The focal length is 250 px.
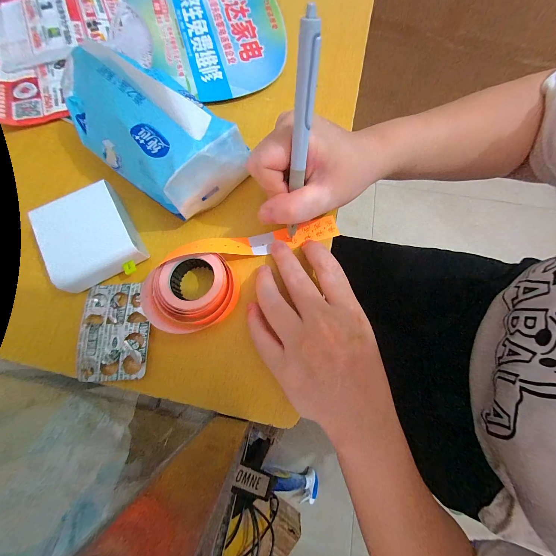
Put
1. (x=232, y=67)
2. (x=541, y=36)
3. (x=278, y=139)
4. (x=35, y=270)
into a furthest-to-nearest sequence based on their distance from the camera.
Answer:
(x=541, y=36) → (x=232, y=67) → (x=35, y=270) → (x=278, y=139)

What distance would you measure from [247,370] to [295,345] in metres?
0.053

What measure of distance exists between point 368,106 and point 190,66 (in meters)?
0.915

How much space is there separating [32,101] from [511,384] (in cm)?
55.6

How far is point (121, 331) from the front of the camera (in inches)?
7.85

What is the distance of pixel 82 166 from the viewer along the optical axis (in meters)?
0.250

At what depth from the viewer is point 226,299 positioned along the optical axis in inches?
7.70

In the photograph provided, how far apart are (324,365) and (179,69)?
35.0 cm

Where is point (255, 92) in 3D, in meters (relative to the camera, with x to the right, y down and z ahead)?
(-0.025, -0.205, 0.272)

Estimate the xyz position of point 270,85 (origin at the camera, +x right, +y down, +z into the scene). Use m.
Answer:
(-0.008, -0.217, 0.277)

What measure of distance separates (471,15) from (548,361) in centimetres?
105.0

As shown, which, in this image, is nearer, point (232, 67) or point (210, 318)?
point (210, 318)

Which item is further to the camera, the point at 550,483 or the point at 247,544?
the point at 247,544

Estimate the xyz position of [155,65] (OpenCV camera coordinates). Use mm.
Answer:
(-142, -247, 285)

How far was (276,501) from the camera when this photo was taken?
0.736m

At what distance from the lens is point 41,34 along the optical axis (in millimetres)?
296

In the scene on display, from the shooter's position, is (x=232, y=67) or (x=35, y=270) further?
(x=232, y=67)

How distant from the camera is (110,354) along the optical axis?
0.636 feet

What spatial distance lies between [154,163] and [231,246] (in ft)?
0.269

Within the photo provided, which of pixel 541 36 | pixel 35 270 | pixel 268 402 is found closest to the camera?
pixel 268 402

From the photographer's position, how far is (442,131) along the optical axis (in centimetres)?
22.4

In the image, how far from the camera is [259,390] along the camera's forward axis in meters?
0.191

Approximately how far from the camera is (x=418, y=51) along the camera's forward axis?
2.692 feet
